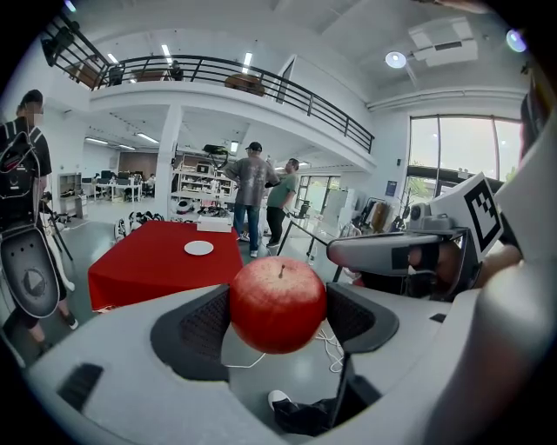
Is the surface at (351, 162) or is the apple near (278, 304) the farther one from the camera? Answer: the surface at (351, 162)
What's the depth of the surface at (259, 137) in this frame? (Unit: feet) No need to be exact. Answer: approximately 11 ft
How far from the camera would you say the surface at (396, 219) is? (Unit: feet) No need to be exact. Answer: approximately 9 ft
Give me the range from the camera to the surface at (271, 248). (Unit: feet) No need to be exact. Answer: approximately 8 ft
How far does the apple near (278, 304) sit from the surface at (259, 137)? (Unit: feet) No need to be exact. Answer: approximately 14 ft
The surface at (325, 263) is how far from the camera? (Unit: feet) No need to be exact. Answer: approximately 7 ft
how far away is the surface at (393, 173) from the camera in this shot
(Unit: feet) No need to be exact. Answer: approximately 10 ft
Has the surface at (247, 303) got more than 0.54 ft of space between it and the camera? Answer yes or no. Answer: no
